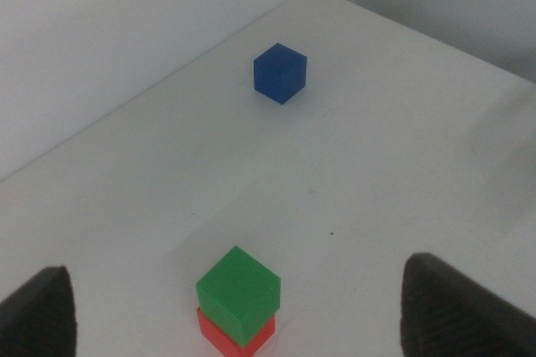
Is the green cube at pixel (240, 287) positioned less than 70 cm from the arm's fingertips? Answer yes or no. Yes.
